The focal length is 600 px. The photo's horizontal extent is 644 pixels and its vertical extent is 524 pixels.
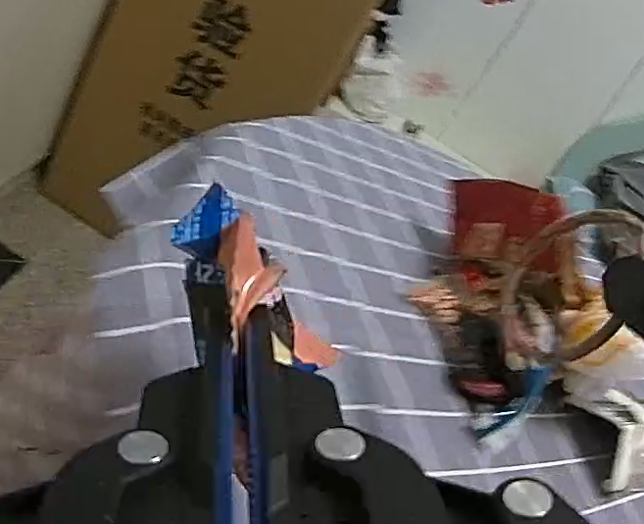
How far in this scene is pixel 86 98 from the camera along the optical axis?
3.782 feet

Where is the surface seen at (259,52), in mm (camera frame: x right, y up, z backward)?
(-112, 387, -1066)

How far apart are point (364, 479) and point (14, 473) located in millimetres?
335

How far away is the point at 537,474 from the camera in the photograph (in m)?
0.288

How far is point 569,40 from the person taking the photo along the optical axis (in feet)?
5.322

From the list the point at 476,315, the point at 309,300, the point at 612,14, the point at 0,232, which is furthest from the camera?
the point at 612,14

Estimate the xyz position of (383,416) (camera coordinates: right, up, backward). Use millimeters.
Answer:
(28, -68, -260)

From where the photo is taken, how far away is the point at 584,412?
363 millimetres

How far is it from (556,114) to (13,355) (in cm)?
161.9

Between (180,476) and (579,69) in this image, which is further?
(579,69)

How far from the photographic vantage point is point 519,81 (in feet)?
5.618

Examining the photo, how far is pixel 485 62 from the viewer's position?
1.696 metres

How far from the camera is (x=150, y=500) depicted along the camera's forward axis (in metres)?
0.074

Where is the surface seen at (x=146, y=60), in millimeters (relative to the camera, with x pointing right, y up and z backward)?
(-339, 392, -1094)

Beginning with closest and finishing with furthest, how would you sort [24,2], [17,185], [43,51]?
[24,2]
[43,51]
[17,185]

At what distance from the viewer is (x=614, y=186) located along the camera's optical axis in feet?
5.288

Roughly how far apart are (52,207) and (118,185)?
100.1cm

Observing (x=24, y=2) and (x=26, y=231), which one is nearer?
(x=24, y=2)

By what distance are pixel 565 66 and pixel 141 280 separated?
1.738 meters

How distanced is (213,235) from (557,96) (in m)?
1.827

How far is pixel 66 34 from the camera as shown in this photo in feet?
3.178

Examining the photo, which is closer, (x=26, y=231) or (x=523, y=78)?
(x=26, y=231)

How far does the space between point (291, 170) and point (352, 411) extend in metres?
0.188
